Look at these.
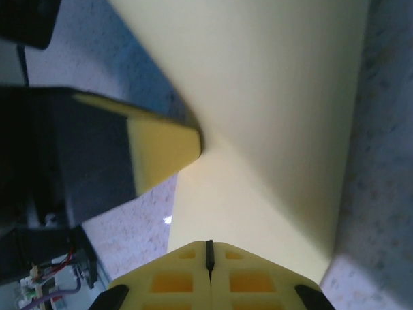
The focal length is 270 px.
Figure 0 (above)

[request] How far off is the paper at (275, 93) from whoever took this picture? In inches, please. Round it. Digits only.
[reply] 4
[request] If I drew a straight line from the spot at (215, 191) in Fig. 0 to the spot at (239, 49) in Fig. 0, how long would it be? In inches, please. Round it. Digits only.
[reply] 3
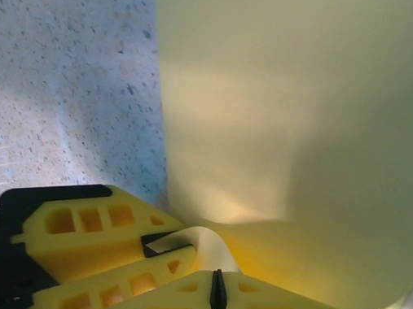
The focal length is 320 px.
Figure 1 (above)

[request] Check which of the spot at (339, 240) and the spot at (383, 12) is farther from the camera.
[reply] spot at (339, 240)
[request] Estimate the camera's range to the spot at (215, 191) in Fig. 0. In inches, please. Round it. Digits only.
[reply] 5
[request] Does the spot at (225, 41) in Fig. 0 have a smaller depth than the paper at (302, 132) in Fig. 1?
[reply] Nope.
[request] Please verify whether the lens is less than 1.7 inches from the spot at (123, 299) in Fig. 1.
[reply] Nope.
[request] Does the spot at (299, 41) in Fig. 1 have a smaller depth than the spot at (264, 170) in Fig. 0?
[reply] Yep.
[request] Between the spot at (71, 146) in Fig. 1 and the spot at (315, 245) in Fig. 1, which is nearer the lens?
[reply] spot at (315, 245) in Fig. 1
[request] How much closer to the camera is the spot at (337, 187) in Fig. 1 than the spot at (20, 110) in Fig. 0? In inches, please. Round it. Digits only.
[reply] 1
